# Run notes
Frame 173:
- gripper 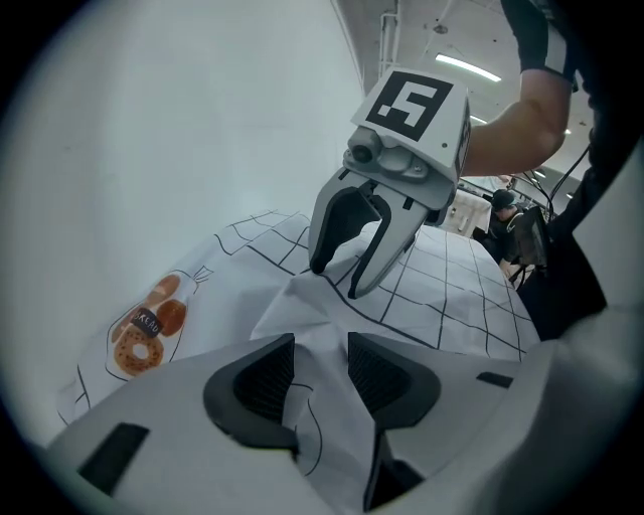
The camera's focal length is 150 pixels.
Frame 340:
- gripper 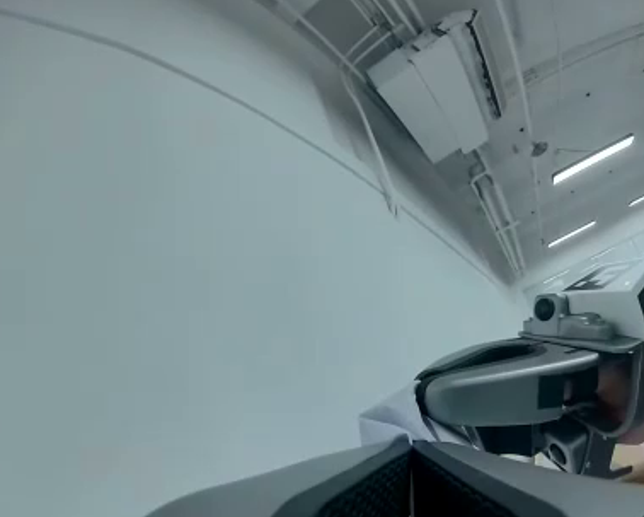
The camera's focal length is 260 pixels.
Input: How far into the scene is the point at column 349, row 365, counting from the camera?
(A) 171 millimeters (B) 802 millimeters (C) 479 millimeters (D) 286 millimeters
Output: C
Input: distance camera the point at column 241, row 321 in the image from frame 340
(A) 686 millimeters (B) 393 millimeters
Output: B
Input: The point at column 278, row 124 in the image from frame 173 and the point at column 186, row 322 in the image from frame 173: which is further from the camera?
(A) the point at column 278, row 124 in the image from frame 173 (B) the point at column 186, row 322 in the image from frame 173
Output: A
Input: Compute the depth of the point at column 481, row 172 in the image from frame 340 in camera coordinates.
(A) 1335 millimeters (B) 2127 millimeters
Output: B
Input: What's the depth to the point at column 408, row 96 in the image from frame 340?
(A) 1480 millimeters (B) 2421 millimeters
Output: A
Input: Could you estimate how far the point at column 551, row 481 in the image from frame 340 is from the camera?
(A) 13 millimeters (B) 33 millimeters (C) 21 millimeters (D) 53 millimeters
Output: B
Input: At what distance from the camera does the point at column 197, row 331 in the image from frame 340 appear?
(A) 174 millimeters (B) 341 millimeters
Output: B
